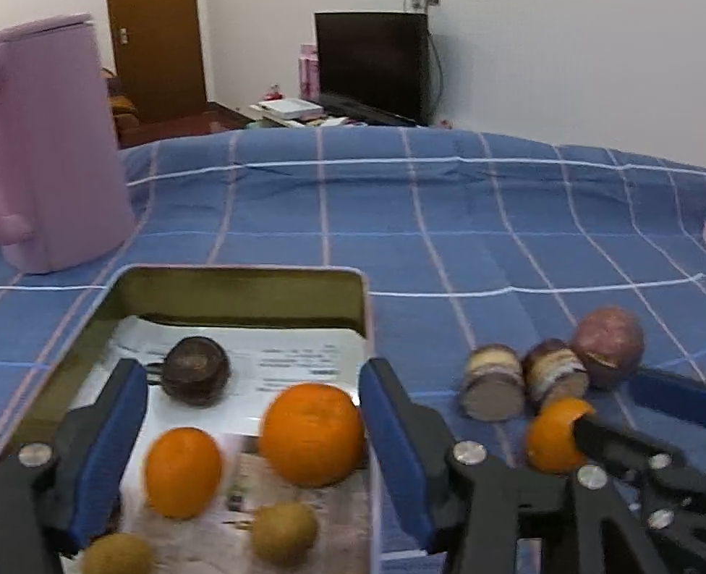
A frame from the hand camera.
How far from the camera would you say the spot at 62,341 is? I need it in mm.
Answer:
about 244 millimetres
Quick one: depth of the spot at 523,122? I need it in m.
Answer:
about 1.383 metres
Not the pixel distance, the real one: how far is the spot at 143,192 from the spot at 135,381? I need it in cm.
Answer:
about 37.7 centimetres
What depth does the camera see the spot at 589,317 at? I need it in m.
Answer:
about 0.242 metres
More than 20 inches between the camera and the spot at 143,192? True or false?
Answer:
false
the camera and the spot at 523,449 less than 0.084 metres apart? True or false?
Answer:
false
